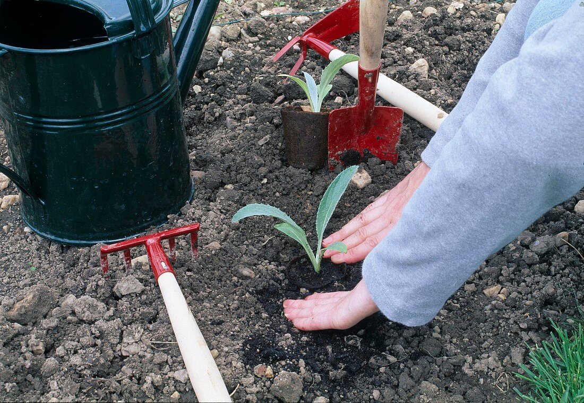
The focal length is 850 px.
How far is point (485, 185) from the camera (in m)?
0.721
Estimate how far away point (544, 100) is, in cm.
69.7
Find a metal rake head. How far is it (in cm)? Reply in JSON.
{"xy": [153, 248], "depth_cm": 97.7}
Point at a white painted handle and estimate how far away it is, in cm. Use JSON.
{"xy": [400, 97], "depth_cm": 120.8}
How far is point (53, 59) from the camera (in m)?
0.907
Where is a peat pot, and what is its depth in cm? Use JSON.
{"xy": [305, 138], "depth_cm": 116.3}
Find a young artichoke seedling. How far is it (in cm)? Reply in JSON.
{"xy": [321, 217], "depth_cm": 100.1}
